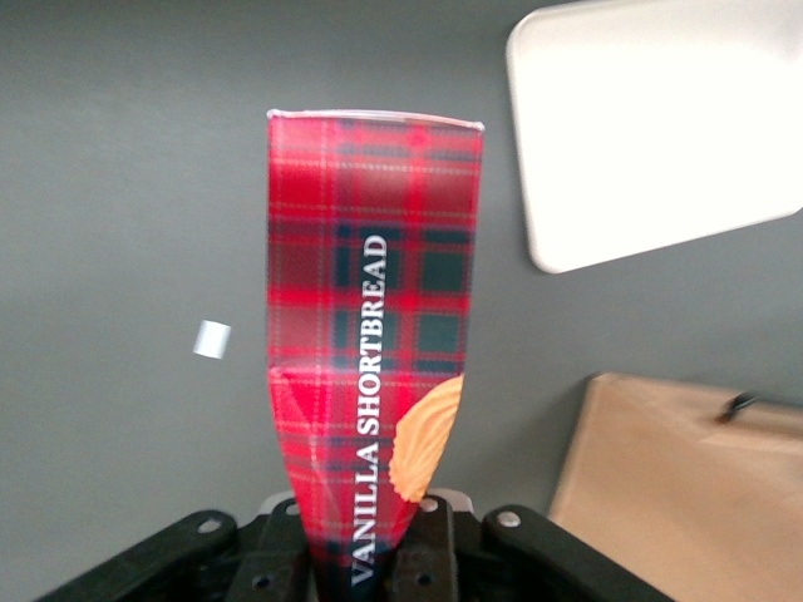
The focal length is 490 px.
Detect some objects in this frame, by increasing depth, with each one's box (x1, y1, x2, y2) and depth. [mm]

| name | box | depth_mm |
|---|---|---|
| brown paper bag | [550, 374, 803, 602] | 442 |
| small white paper piece | [193, 320, 231, 359] | 499 |
| white plastic tray | [507, 0, 803, 272] | 530 |

